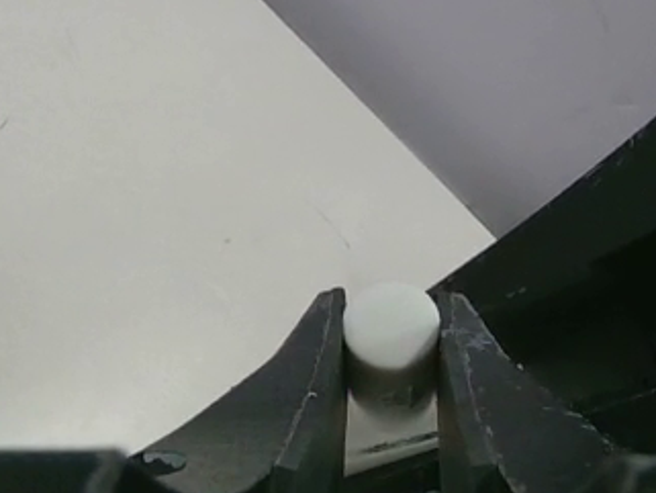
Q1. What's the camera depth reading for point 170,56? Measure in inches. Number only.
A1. 26.6

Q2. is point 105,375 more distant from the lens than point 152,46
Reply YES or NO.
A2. NO

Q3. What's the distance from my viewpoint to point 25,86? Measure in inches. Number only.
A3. 23.6

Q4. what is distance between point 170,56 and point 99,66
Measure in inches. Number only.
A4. 2.5

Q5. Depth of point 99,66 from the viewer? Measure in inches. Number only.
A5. 25.1

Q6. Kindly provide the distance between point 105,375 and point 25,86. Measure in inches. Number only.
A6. 8.8

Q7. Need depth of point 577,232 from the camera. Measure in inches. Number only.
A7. 6.3

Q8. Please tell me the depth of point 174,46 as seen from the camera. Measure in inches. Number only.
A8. 26.9

